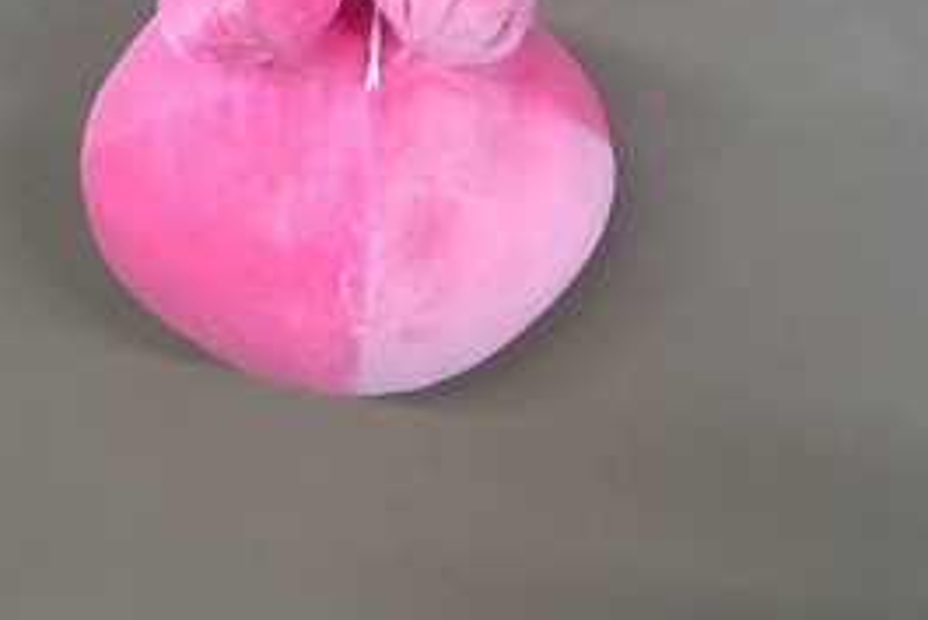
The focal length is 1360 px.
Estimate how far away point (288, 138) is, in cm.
42.5
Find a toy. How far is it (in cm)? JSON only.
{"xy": [351, 169], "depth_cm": 42.4}
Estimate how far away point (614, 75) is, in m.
0.557
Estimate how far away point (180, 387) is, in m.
0.573
